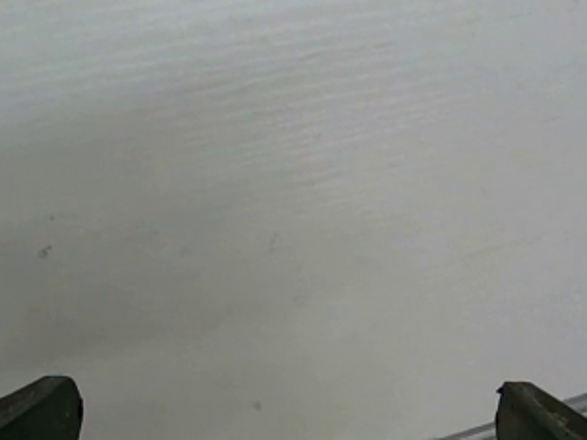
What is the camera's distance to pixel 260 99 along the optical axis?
0.856ft

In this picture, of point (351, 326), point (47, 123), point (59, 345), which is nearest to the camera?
point (47, 123)

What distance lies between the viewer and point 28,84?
24.1 centimetres

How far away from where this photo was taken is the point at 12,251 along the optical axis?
0.26 m

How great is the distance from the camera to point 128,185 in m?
0.26

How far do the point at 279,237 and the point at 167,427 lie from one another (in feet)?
0.30

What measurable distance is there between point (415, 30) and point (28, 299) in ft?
0.53

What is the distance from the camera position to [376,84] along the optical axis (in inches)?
10.58

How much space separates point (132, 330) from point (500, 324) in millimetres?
154

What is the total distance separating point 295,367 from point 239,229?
0.214 ft

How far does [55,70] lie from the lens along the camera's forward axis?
241mm

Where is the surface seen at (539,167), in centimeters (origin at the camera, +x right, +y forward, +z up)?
(9.6, 29.7, 2.0)

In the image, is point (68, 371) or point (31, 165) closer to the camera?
point (31, 165)

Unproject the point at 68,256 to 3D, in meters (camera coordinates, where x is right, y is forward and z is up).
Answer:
(-0.077, 0.263, -0.013)

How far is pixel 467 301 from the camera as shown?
0.31 metres

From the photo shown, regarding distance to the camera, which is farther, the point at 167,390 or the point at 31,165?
the point at 167,390

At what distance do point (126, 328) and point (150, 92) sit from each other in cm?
8.6

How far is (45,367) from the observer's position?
276 mm

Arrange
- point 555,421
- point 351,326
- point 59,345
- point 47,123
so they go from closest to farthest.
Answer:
point 555,421
point 47,123
point 59,345
point 351,326

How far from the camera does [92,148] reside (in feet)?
0.83

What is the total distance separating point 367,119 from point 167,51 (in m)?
0.07

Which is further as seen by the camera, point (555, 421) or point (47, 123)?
point (47, 123)

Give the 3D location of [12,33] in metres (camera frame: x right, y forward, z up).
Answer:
(-0.083, 0.235, 0.055)
